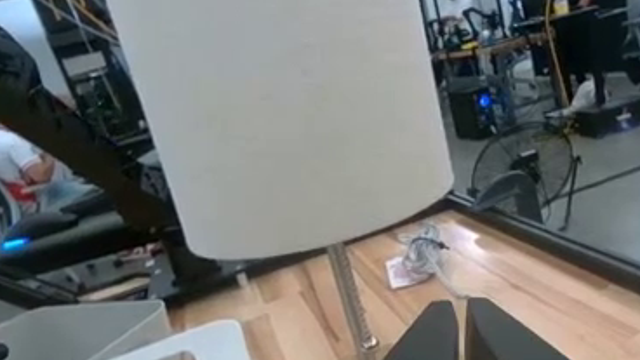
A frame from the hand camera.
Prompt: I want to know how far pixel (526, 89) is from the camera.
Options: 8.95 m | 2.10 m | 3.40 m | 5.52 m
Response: 5.52 m

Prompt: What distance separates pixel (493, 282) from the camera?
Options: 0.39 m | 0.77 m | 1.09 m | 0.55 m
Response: 0.55 m

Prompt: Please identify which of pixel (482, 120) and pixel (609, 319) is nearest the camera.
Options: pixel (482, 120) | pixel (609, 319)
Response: pixel (609, 319)

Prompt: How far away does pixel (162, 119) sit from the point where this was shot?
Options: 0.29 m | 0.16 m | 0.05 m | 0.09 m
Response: 0.29 m

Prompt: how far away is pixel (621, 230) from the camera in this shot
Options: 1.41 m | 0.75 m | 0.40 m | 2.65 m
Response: 2.65 m

